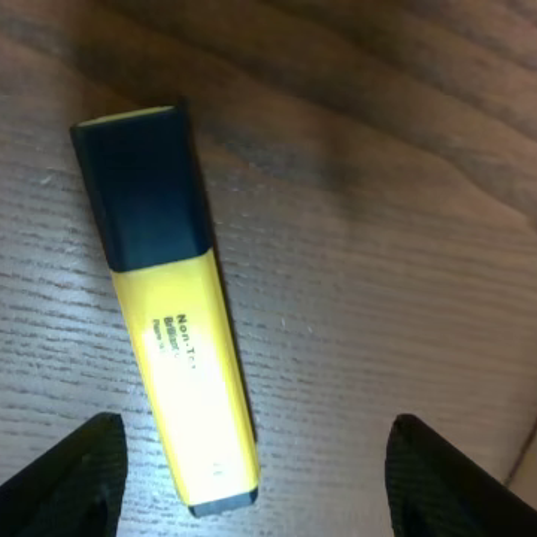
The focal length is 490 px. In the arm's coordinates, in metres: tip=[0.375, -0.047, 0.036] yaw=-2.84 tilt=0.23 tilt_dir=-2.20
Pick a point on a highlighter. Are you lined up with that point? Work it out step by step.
Highlighter: at (134, 146)
Where the gripper would land: (227, 363)
Offset right in the picture ~ -0.019 m
Offset up in the picture ~ 0.054 m
Picture right, in the arm's axes = (cos(yaw), sin(yaw)) = (cos(-2.84), sin(-2.84)) = (-0.955, -0.297)
Picture up, in the arm's axes = (-sin(yaw), cos(yaw)) = (0.297, -0.955)
Move = offset right * picture right + offset up * picture up = -0.019 * (-0.955, -0.297) + 0.054 * (0.297, -0.955) = (0.034, -0.046) m
New position = tip + move = (0.375, -0.047) + (0.034, -0.046) = (0.409, -0.093) m
Length of the move = sqrt(0.034**2 + (-0.046)**2) = 0.057 m
Lined up (within 0.02 m)? 0.057 >= 0.02, so no
